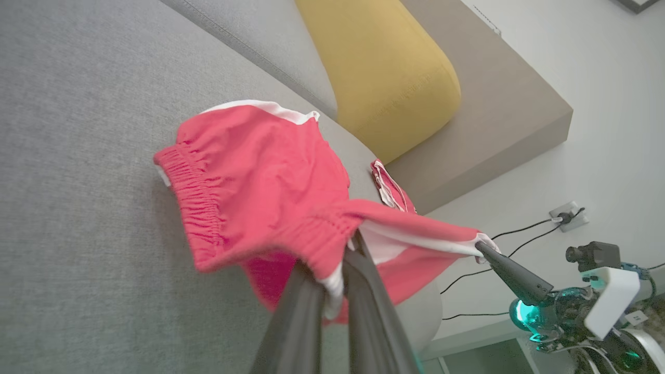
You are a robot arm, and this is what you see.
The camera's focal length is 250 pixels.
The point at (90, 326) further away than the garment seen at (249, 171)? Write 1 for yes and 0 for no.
0

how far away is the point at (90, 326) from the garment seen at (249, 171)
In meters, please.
About 0.145m.

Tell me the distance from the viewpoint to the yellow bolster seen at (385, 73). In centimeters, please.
It's roughly 80.3cm from the lens.

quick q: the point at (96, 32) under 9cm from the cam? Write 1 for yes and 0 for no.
0

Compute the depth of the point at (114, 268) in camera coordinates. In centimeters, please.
About 13.5cm.

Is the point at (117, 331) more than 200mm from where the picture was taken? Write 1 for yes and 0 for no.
0

